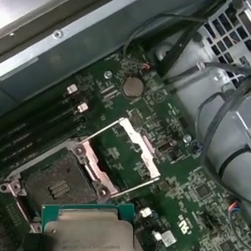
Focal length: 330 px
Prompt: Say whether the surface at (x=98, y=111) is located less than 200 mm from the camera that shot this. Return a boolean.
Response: false

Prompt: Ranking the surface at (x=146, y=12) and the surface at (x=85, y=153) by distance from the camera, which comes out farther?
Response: the surface at (x=85, y=153)

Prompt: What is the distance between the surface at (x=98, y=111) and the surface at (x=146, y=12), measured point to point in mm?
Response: approx. 106 mm

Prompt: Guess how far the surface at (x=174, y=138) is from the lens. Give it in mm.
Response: approx. 337 mm

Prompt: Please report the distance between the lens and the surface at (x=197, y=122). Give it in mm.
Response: approx. 352 mm

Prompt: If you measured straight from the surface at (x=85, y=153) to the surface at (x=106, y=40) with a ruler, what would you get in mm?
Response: approx. 108 mm

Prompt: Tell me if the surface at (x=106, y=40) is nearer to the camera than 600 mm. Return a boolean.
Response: true

